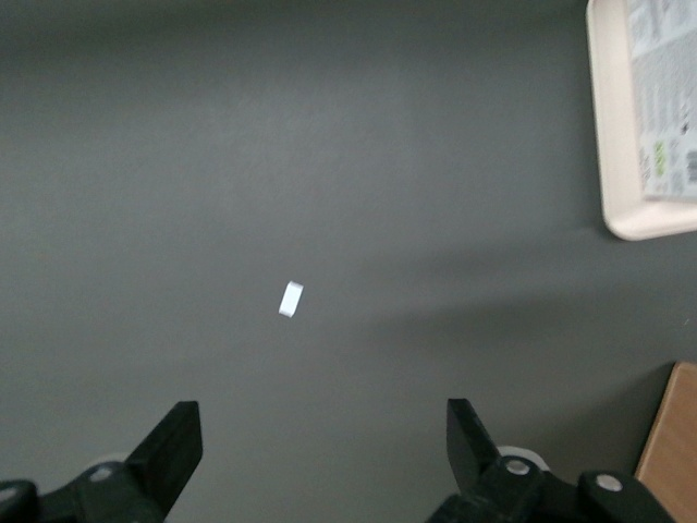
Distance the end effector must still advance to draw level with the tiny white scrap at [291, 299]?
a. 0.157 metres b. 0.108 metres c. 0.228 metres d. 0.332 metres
d
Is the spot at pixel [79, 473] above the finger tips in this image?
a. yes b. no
b
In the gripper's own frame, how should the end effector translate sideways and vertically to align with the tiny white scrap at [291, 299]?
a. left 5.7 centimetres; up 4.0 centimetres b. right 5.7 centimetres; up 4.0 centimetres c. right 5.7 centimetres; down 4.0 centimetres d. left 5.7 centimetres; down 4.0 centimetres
d
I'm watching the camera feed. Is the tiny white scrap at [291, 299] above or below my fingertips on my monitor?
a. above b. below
a
